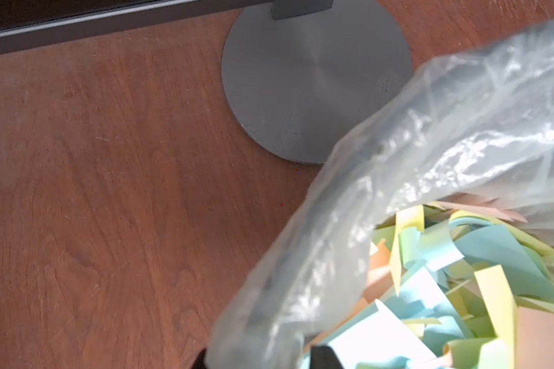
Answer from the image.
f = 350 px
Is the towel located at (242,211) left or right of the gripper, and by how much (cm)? I can't spot any towel.
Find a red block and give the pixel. I can't answer that: there isn't a red block in the photo.
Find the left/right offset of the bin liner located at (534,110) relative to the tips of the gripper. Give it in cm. Right 8.1 cm.
